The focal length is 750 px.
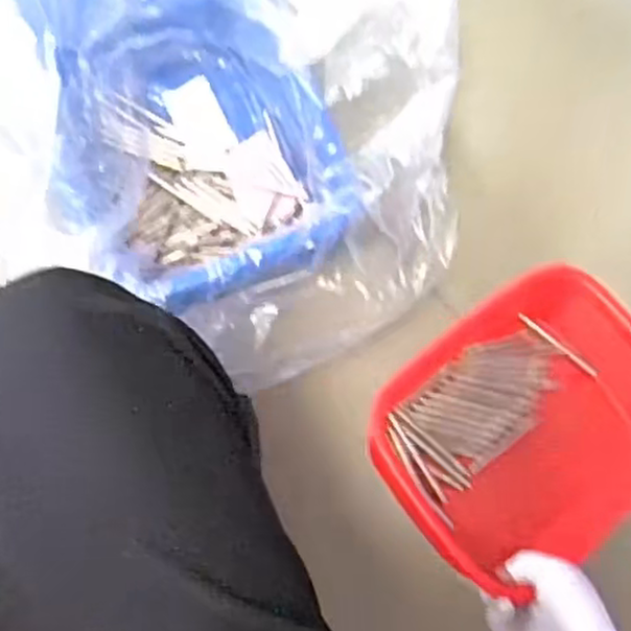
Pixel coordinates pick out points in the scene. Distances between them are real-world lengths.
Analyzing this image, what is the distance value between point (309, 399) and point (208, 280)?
26.5cm

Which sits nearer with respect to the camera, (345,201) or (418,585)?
(345,201)

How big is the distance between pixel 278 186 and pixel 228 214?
0.216 ft

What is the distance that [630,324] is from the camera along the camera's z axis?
0.70m

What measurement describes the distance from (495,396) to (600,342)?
117 millimetres

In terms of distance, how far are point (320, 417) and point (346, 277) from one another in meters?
0.21

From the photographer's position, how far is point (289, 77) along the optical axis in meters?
0.74

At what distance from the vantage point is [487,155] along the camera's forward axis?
963 millimetres

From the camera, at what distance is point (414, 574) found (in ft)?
2.85

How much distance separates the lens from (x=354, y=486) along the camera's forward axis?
911 mm

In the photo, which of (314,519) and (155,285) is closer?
(155,285)

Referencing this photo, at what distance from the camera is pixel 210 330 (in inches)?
28.57

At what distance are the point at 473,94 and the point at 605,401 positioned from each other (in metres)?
0.44

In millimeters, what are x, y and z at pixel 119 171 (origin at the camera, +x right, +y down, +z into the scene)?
(-185, -133, 727)

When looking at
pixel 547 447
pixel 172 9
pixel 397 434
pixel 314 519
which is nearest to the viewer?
pixel 397 434

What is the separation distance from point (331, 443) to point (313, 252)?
0.28 metres

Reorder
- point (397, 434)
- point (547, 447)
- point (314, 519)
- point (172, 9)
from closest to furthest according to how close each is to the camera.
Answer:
point (397, 434) < point (547, 447) < point (172, 9) < point (314, 519)

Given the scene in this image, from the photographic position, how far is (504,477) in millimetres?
715

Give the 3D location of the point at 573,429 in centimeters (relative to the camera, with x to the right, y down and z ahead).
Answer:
(24.2, 10.9, 70.5)

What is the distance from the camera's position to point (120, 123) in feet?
2.55

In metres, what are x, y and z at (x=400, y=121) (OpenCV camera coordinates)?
(0.080, -0.180, 0.734)

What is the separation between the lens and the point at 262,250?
724 millimetres

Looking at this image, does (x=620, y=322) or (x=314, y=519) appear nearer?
(x=620, y=322)
